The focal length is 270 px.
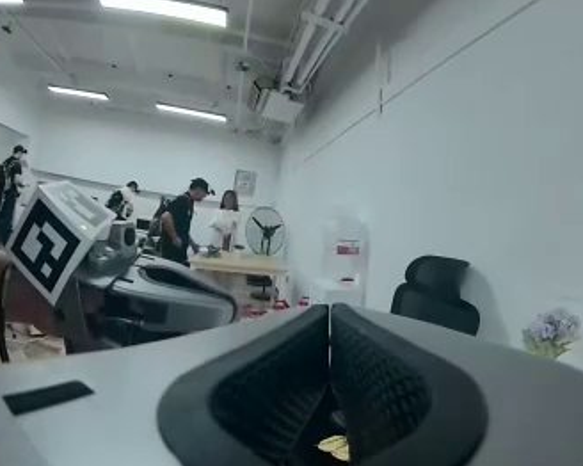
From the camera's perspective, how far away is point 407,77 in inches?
55.73

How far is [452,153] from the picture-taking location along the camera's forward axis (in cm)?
107.3

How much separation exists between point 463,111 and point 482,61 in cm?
24.9

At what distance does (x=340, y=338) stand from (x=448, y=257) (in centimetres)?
119.3

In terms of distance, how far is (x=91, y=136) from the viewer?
4816mm

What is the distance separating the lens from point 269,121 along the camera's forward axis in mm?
4973

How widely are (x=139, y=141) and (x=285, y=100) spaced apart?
3.464m

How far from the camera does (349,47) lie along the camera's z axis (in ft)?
7.981

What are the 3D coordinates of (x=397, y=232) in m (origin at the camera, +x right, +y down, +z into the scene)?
(0.612, 0.008, 1.501)

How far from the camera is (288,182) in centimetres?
455.7

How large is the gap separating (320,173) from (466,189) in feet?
6.857

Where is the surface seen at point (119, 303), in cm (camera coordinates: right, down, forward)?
(-13.7, 6.0, 20.6)

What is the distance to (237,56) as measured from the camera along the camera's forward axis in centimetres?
330.9

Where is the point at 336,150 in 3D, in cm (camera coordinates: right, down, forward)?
(44.2, -81.6, 255.5)

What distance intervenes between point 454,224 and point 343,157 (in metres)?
1.475

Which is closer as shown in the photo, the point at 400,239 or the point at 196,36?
the point at 400,239

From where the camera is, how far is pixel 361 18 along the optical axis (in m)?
2.160

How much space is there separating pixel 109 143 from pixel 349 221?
543.5 cm

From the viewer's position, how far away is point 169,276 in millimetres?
271

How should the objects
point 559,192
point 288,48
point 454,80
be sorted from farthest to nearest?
1. point 288,48
2. point 454,80
3. point 559,192

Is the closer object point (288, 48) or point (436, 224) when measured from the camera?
point (436, 224)

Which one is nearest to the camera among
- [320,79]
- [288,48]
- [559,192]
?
[559,192]

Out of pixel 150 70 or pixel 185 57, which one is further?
pixel 150 70
